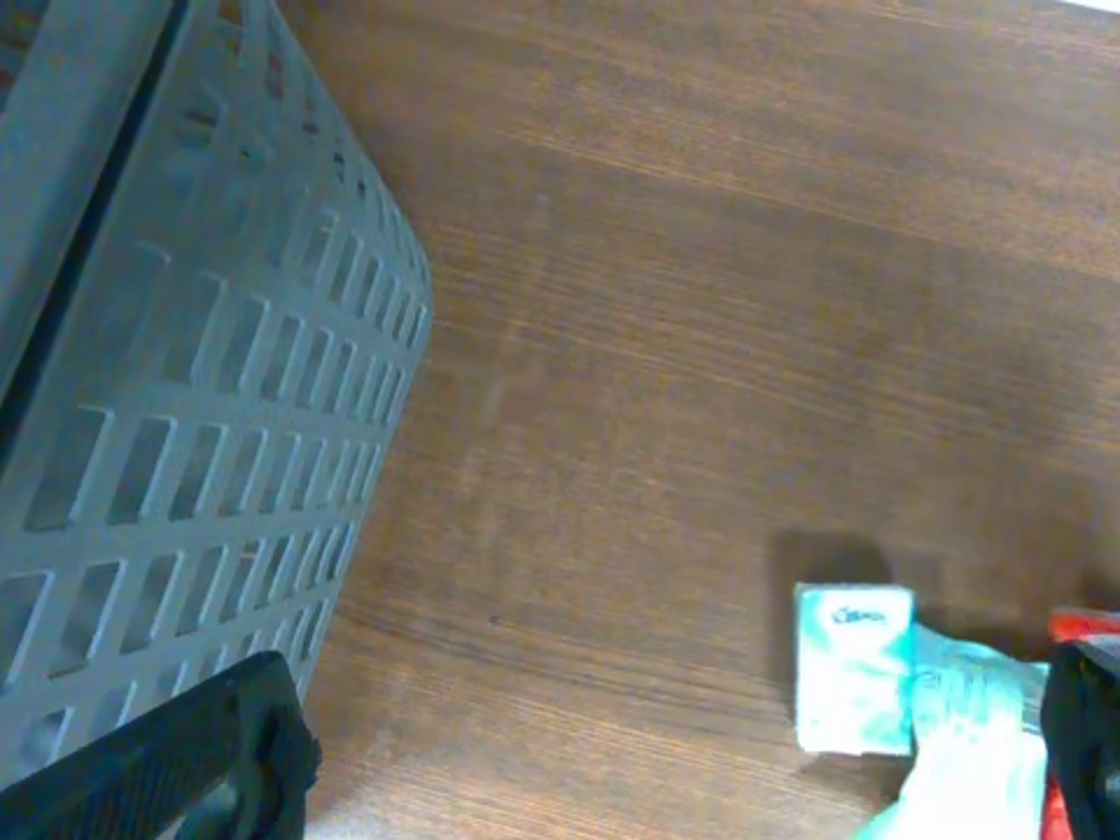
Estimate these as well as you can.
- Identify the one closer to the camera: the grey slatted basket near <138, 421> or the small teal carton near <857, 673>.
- Closer: the grey slatted basket
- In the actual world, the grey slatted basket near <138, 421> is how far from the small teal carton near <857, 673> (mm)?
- I'd say 290 mm.
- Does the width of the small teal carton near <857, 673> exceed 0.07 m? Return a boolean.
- False
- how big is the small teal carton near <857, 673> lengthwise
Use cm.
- Best guess, 7.8 cm.
